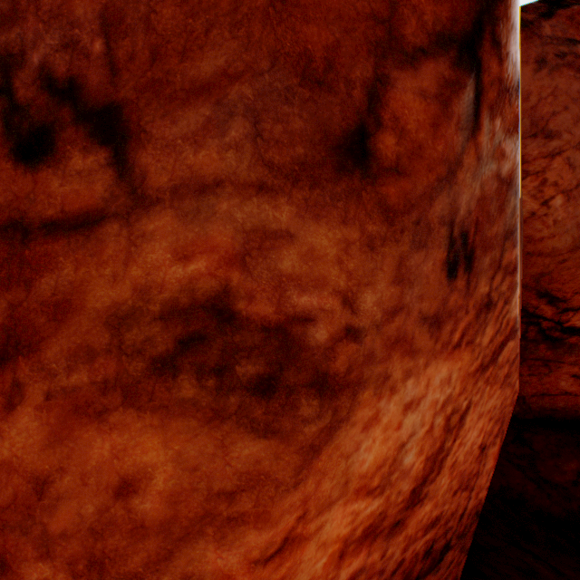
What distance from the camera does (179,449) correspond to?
1292 mm

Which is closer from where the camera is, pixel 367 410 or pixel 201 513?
pixel 201 513

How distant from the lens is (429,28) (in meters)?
1.40

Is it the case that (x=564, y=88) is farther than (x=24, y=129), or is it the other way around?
(x=564, y=88)

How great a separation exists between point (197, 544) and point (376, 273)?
158cm

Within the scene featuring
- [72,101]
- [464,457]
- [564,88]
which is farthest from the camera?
[564,88]

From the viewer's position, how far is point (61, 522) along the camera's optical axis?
1.33 m

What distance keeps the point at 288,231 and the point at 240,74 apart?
2.13 ft

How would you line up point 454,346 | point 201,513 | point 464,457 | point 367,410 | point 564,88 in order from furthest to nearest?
point 564,88, point 464,457, point 454,346, point 367,410, point 201,513

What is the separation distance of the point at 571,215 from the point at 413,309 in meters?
7.31

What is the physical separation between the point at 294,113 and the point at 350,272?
752 mm

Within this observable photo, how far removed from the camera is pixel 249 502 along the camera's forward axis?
1442 mm

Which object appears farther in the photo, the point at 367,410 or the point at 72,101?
the point at 367,410

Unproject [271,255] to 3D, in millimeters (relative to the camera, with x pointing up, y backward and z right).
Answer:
(157, -1302, -83)

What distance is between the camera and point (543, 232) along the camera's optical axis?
21.1 feet

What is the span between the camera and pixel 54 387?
4.27 feet

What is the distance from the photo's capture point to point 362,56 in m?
1.31

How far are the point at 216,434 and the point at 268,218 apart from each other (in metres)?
1.01

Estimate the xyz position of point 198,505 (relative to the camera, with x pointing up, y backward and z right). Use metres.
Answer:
(-1.01, -1.36, -0.43)

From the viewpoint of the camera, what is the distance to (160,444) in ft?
4.20

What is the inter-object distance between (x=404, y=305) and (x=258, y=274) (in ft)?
3.02

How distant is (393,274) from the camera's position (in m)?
1.56

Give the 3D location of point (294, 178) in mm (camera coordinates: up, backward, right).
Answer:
(497, -1287, 22)
